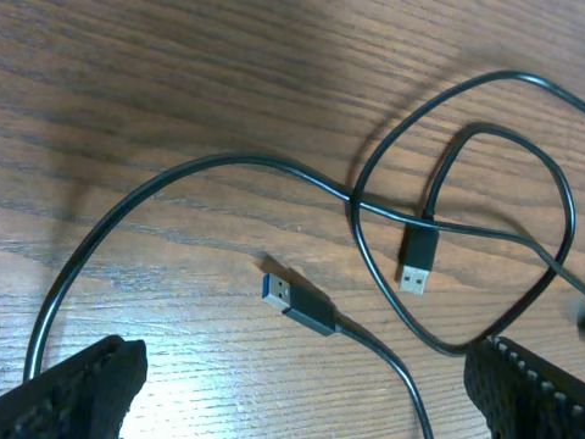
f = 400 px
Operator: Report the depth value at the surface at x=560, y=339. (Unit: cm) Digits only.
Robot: 25.8
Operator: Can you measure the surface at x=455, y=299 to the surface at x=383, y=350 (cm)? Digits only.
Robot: 5.4
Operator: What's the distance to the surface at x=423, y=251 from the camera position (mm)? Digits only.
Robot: 205
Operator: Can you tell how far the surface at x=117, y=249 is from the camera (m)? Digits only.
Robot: 0.155
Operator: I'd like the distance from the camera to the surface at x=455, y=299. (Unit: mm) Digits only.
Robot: 221
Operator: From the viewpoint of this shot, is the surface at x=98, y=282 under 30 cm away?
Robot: Yes.
